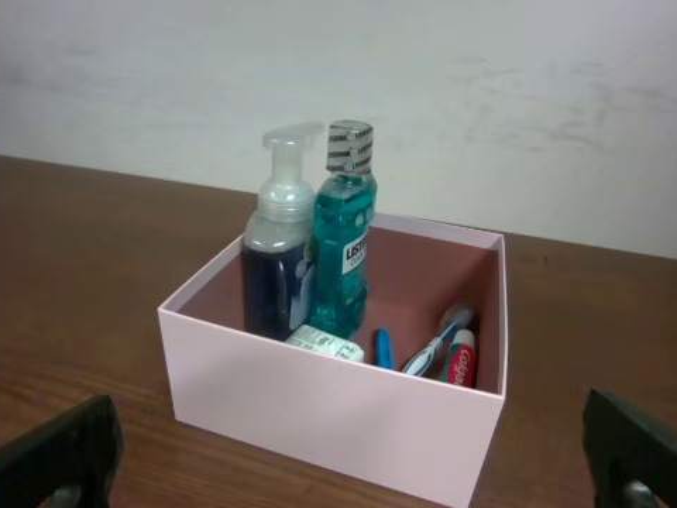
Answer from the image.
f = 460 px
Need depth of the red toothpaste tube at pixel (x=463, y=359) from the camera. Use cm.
approximately 34.9cm
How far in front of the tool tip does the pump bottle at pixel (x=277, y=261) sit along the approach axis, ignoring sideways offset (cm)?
approximately 22.3cm
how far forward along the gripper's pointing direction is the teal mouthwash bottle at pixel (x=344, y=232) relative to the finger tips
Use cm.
approximately 23.1cm
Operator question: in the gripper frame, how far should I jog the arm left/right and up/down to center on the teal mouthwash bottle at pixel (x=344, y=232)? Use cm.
0.2cm to the right; 5.1cm down
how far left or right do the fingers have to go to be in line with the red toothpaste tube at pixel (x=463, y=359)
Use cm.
9.3cm to the right
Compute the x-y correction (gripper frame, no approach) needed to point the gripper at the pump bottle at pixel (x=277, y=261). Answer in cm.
4.6cm to the left; 7.1cm down
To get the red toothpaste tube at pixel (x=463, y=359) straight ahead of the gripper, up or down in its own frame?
down
